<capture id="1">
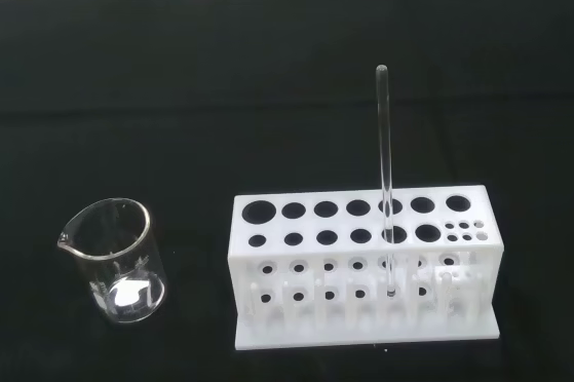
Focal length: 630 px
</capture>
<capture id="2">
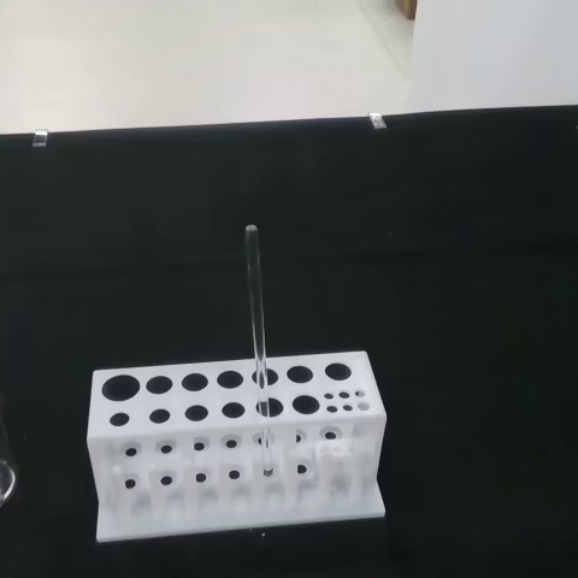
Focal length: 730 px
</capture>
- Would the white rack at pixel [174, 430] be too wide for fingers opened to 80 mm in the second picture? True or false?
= True
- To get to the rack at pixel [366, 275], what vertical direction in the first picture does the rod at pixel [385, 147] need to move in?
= down
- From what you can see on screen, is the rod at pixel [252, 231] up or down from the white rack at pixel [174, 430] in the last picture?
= up
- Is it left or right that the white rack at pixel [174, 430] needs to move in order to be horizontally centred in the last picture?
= right
